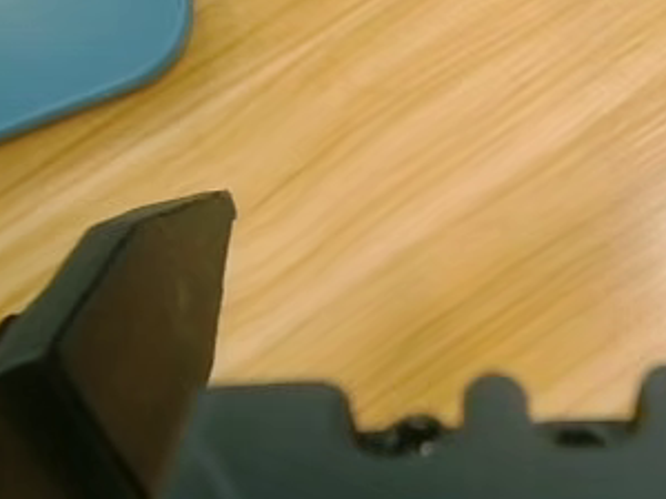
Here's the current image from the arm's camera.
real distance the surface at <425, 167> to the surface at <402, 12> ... 65 millimeters
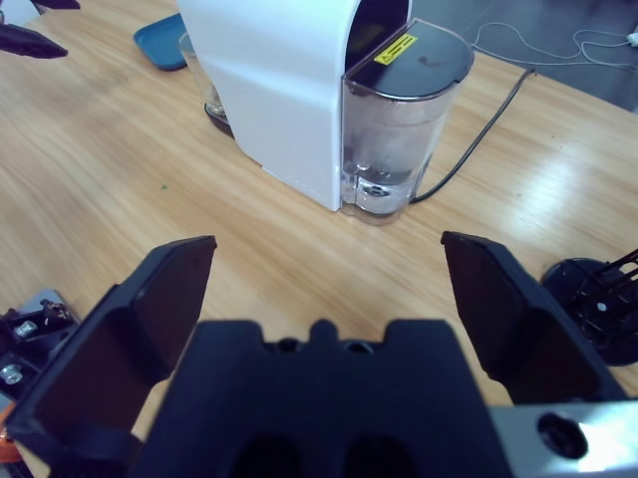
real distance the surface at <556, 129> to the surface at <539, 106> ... 52 millimeters
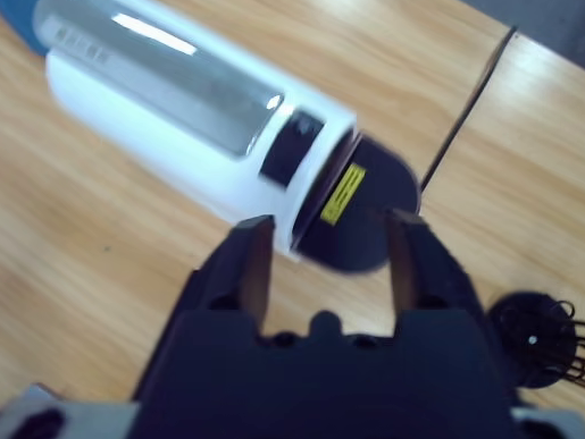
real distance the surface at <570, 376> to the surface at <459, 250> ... 193 millimeters
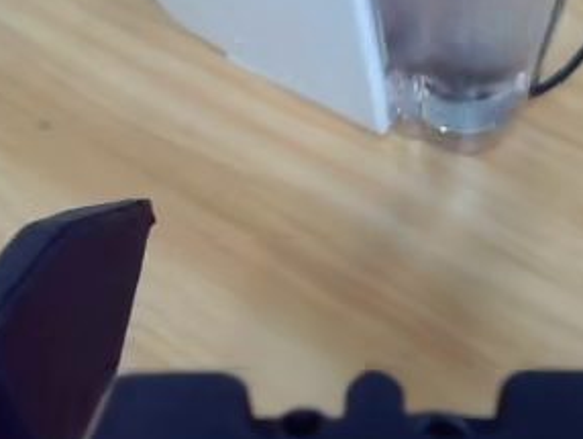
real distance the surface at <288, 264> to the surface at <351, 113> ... 99 millimeters
